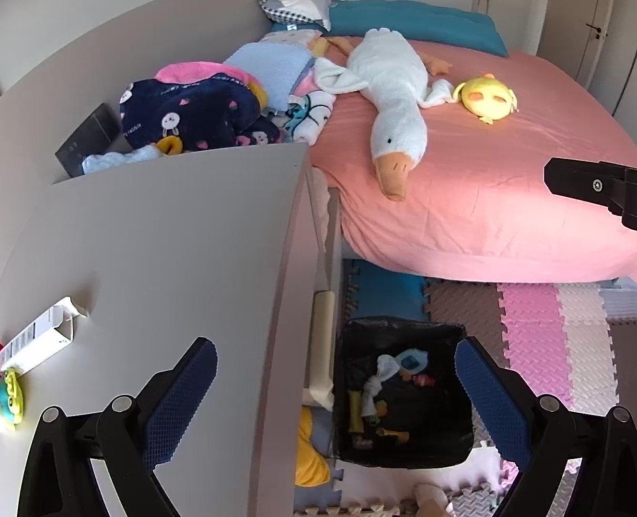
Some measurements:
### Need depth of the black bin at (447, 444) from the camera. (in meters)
0.567 m.

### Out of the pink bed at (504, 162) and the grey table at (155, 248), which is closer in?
The grey table.

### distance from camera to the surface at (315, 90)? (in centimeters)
78.0 cm.

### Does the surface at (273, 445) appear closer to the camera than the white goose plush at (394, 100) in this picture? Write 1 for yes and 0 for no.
1

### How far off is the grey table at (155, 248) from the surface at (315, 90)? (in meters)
0.741 m.

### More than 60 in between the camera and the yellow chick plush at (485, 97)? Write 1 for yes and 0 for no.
0

